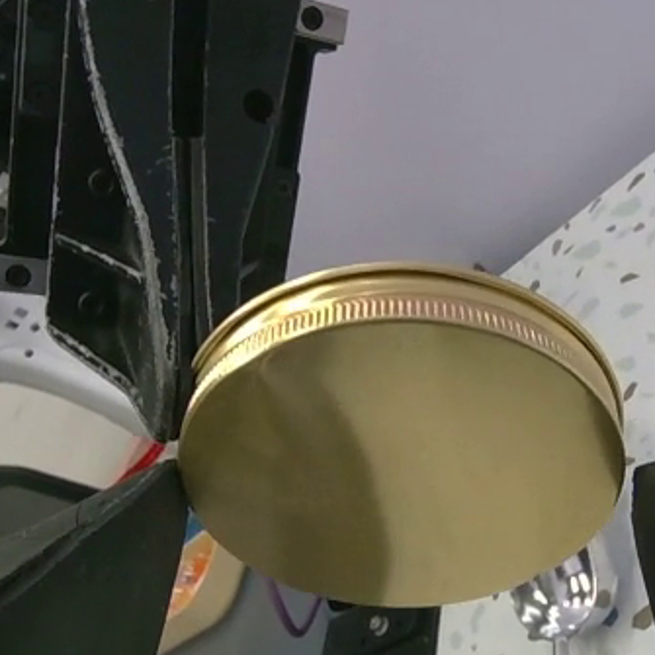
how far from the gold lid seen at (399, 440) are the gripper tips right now Around 22 millimeters, I'd say.
